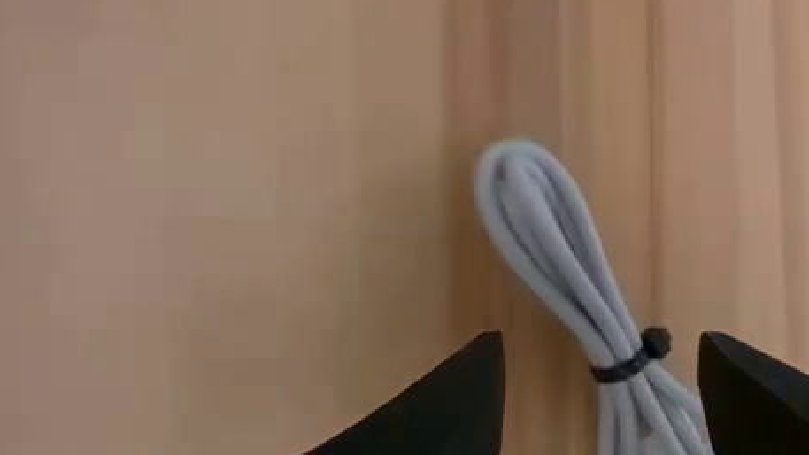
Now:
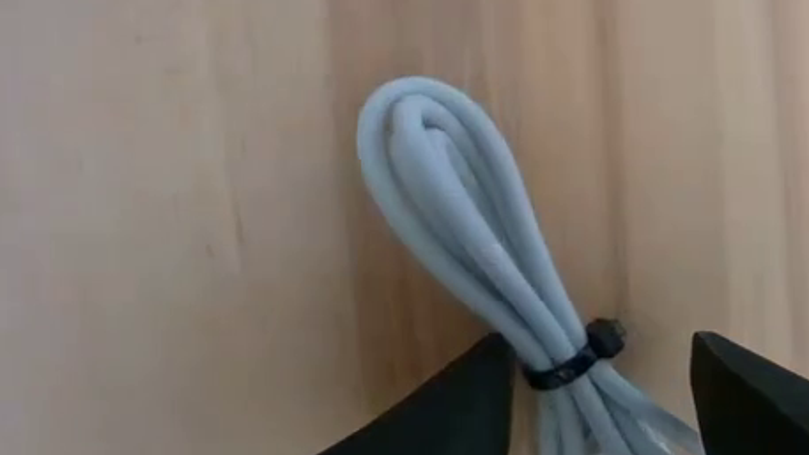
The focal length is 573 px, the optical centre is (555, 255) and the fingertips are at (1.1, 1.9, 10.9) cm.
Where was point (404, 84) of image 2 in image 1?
[510, 146]
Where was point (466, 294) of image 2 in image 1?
[557, 307]
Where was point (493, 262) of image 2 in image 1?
[578, 282]
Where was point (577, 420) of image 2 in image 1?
[633, 409]
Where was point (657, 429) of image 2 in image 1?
[691, 418]
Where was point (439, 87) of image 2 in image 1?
[542, 148]
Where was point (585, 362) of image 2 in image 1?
[641, 361]
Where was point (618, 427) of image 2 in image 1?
[667, 415]
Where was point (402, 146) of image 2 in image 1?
[510, 189]
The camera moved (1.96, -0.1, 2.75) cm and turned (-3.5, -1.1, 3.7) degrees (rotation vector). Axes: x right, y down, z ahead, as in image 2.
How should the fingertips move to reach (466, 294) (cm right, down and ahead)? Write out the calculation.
In image 1: (557, 307)
Lens distortion: small
Corrected for the turn = (557, 307) rotated by (3.5, 1.1, -3.7) degrees = (570, 271)
Parallax in x = 570 − 466 = 104 px
Pixels from centre = 570 − 555 = 15 px
Depth = (focal length × move right − pixels from centre × move ahead) ÷ parallax = (573 × 1.96 − 15 × 2.75) ÷ 104 = (1123.08 − 41.25) ÷ 104 = 1081.83 ÷ 104 = 10.4 cm
Right of the camera = (x − centre x) × depth ÷ focal length = (466 − 555) × 10.4 ÷ 573 = -1.6 cm
Down from the camera = (y − centre y) × depth ÷ focal length = (294 − 255) × 10.4 ÷ 573 = 0.7 cm
Offset = (right, down, depth) − fingertips = (-1.6, 0.7, 10.4) − (1.1, 1.9, 10.9) = (-2.7, -1.2, -0.5) cm
If I closed now, would that point be between the fingertips? maybe
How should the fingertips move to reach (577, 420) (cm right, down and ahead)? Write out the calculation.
In image 1: (633, 409)
Lens distortion: small
Corrected for the turn = (633, 409) rotated by (3.5, 1.1, -3.7) degrees = (652, 367)
Parallax in x = 652 − 577 = 75 px
Pixels from centre = 652 − 555 = 97 px
Depth = (focal length × move right − pixels from centre × move ahead) ÷ parallax = (573 × 1.96 − 97 × 2.75) ÷ 75 = (1123.08 − 266.75) ÷ 75 = 856.33 ÷ 75 = 11.4 cm
Right of the camera = (x − centre x) × depth ÷ focal length = (577 − 555) × 11.4 ÷ 573 = 0.4 cm
Down from the camera = (y − centre y) × depth ÷ focal length = (420 − 255) × 11.4 ÷ 573 = 3.3 cm
Offset = (right, down, depth) − fingertips = (0.4, 3.3, 11.4) − (1.1, 1.9, 10.9) = (-0.7, 1.4, 0.5) cm
If I closed now, would that point be between the fingertips? maybe
